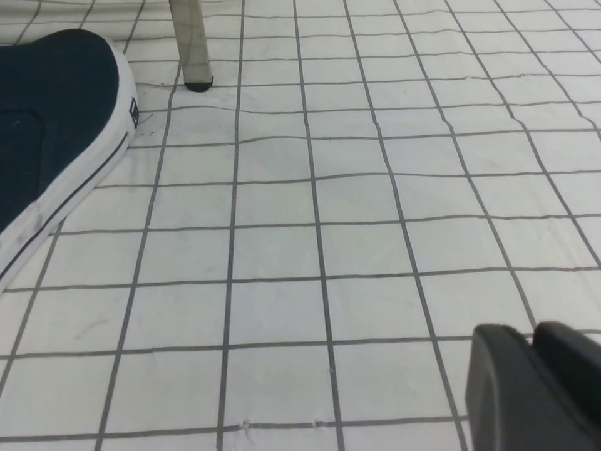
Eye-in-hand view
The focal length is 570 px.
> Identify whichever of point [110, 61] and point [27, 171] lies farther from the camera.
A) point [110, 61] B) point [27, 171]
A) point [110, 61]
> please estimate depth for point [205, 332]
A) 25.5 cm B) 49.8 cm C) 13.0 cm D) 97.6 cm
A) 25.5 cm
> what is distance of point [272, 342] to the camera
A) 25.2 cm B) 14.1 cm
A) 25.2 cm
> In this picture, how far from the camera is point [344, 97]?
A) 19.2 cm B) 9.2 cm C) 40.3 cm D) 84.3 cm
C) 40.3 cm
